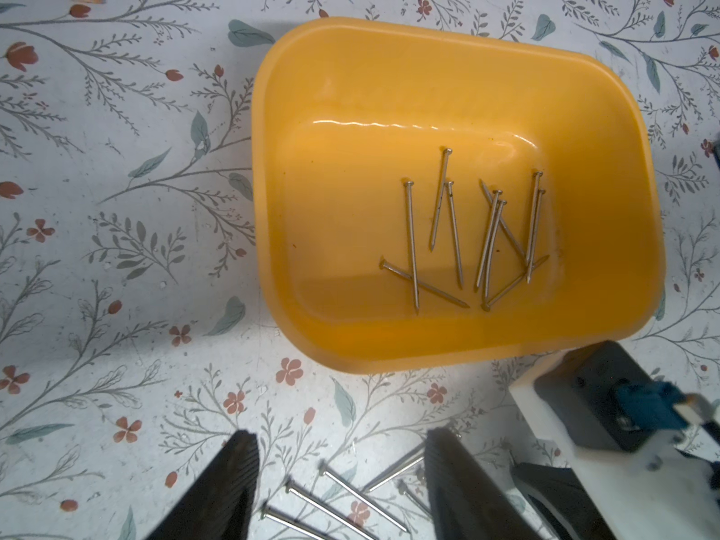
| the nail located at (391,267) depth from viewpoint | 21 cm. |
| the nail located at (391,267) lateral offset from jaws | 4 cm right. |
